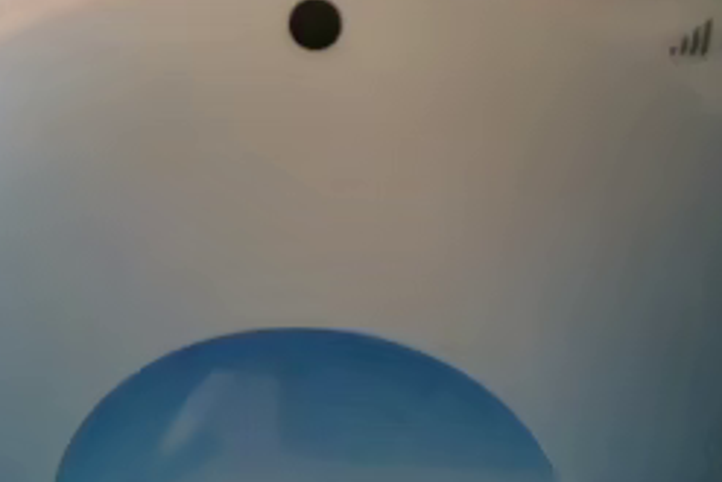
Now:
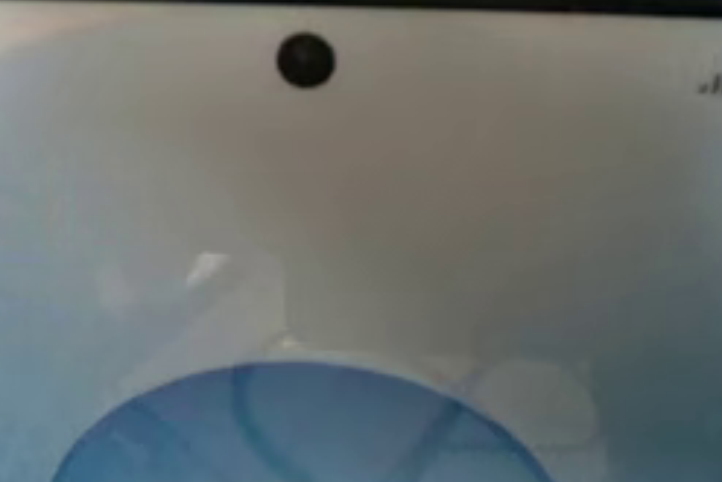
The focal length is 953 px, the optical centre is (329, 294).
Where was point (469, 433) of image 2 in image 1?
moved
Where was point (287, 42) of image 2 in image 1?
moved
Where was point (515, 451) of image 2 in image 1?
moved
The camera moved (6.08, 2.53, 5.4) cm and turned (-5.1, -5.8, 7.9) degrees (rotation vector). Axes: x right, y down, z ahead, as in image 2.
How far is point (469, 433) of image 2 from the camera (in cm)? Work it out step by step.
In image 1: it moved, so can't triangulate
Depth by eye: about 7.3 cm
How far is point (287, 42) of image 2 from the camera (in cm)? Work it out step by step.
In image 1: it moved, so can't triangulate
Depth by eye: about 5.8 cm
